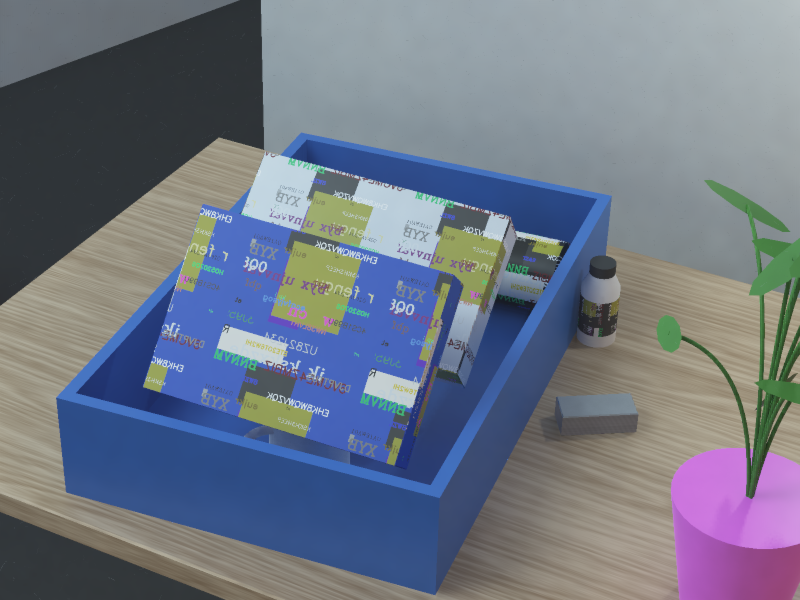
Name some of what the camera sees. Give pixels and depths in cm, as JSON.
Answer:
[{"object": "block", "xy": [596, 414], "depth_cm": 189.0}]

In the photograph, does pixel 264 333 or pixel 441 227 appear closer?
pixel 264 333

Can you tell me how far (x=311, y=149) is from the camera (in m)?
2.20

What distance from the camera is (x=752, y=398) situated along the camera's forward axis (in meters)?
1.97

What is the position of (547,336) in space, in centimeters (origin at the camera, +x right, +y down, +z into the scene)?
(16.0, 4.0, 191.9)

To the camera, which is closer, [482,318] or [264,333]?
[264,333]

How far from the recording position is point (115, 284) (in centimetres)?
212.8

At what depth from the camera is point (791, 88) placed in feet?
7.09

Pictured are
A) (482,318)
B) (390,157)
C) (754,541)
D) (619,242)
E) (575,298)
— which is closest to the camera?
(754,541)

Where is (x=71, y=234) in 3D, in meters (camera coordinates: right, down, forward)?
(-0.699, -0.139, 3.769)

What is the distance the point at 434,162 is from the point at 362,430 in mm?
549

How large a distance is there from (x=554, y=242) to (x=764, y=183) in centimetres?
34.6

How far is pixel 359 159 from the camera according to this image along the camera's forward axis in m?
2.18

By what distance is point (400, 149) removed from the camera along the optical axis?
2.48 m

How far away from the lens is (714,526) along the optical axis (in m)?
1.58

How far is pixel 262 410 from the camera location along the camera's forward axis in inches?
67.54

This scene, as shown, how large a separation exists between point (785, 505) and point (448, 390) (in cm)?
46.6

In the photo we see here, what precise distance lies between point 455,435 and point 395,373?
22.0 centimetres
